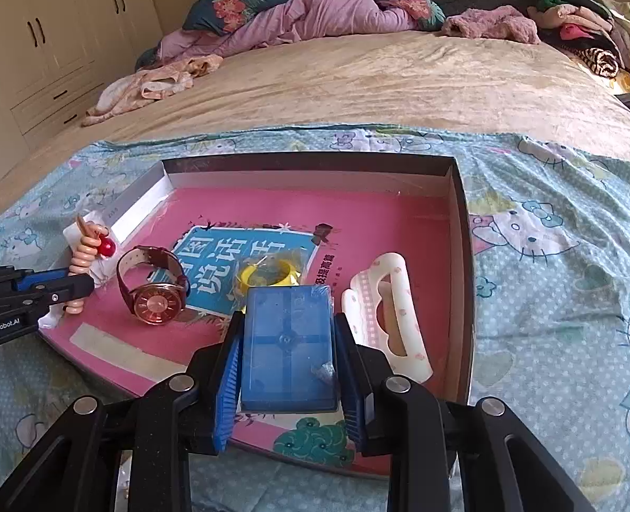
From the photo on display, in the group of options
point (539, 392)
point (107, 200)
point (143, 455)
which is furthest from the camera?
point (107, 200)

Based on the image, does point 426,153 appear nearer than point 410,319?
No

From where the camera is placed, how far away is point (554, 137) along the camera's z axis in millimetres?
323

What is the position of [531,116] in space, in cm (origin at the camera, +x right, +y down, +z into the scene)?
(33.4, -20.4, 37.6)

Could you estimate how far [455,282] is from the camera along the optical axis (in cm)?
18.1

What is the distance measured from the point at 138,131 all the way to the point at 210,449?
2.215 ft

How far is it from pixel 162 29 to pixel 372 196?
3014mm

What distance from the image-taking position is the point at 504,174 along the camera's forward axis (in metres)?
0.268

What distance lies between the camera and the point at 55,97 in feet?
4.756

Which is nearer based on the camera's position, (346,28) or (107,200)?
(107,200)

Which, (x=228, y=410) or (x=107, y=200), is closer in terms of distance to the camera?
(x=228, y=410)

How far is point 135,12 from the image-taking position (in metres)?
1.778

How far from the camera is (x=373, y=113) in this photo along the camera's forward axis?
1.367 feet

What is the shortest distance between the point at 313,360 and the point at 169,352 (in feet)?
0.422

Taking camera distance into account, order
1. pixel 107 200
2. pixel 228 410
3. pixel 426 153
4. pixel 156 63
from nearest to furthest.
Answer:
pixel 228 410 < pixel 426 153 < pixel 107 200 < pixel 156 63

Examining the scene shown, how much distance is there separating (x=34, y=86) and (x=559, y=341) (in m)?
2.509

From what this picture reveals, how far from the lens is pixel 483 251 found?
0.207 metres

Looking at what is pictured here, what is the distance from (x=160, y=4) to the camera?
1.912m

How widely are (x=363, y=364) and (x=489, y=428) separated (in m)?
0.041

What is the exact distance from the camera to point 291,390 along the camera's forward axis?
0.090 m

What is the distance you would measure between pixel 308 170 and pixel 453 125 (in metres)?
0.228

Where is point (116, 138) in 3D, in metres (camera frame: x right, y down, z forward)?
(-0.433, -0.257, 0.579)

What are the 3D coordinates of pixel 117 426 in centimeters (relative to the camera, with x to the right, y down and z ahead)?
(-4.9, 4.4, 6.2)
